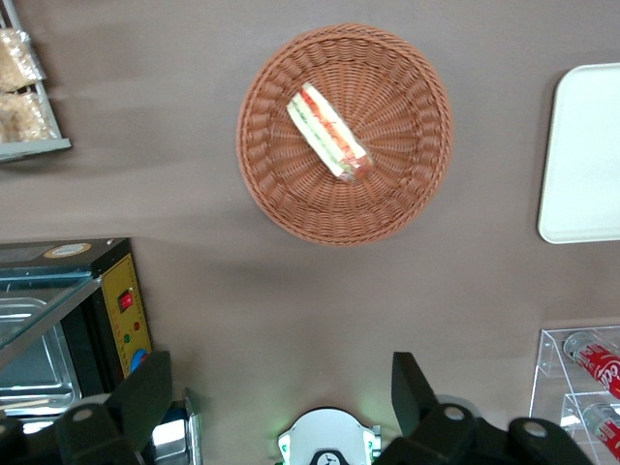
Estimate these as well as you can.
The basket at (407, 183): does the gripper go up or down in its camera picture to point straight at it? Answer: up
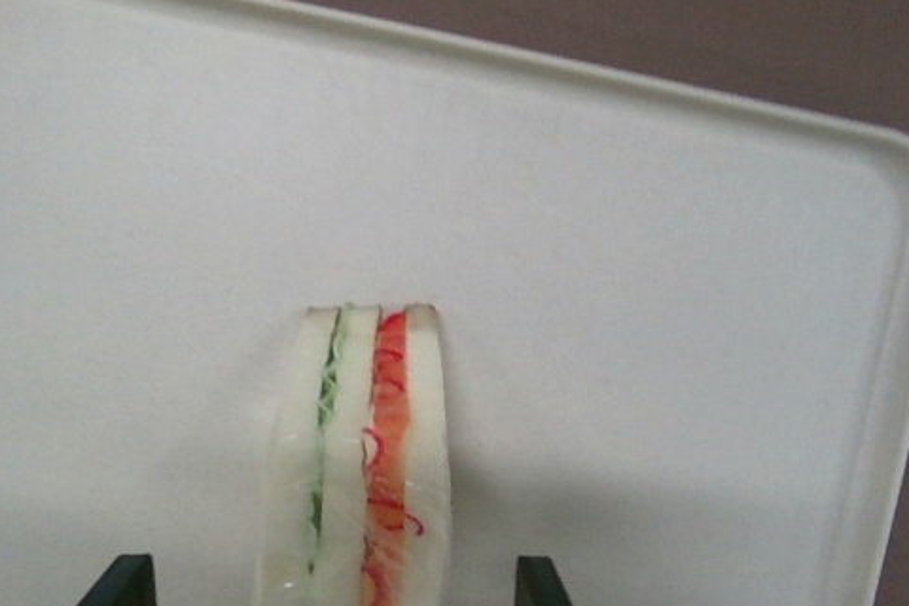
The tray at (69, 256): does the gripper go up or down in its camera picture to point straight at it? Answer: up
